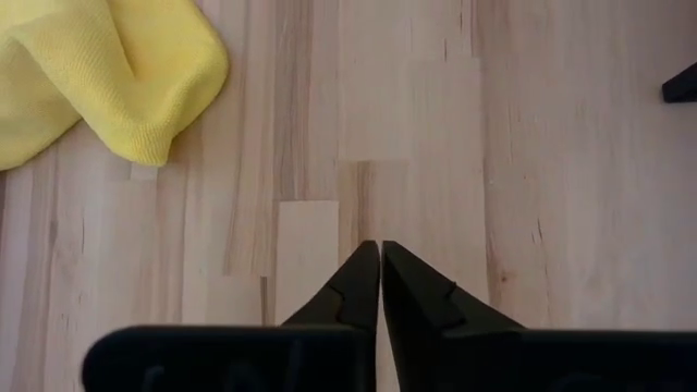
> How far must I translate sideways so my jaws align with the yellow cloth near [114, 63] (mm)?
166 millimeters left to line up with the yellow cloth near [114, 63].
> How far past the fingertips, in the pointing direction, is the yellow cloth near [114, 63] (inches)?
Approximately 5.9 inches.
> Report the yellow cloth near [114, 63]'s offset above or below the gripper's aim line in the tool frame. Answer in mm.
The TCP, moving up or down in the gripper's own frame to center on the yellow cloth near [114, 63], needs to go 61 millimeters up.
